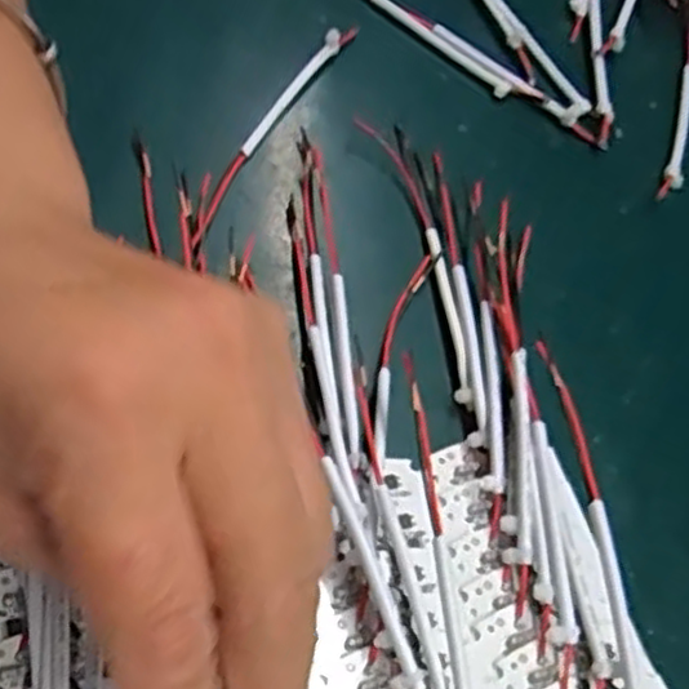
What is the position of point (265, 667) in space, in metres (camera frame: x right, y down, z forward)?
(-0.014, 0.058, 0.148)

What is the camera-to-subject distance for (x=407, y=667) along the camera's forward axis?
231 millimetres

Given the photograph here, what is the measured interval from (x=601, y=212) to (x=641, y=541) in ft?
0.490

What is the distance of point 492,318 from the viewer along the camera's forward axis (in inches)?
12.80

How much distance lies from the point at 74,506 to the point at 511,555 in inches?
6.83

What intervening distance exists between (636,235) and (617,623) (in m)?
0.189

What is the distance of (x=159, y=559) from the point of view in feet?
0.437

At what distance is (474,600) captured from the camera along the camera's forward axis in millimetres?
264

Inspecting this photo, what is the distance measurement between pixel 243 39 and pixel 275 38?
14 mm

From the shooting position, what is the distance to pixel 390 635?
0.235 meters

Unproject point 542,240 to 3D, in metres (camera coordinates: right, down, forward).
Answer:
(0.078, -0.038, 0.375)

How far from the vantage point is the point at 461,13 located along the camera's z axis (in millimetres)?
432

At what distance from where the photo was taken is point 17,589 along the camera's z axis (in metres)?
0.234

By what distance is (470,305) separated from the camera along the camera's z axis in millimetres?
330

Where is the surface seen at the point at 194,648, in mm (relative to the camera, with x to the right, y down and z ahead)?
(-25, 51, 137)

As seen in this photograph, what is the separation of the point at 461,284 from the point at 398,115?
0.092m

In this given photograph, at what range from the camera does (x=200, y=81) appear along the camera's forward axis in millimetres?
390
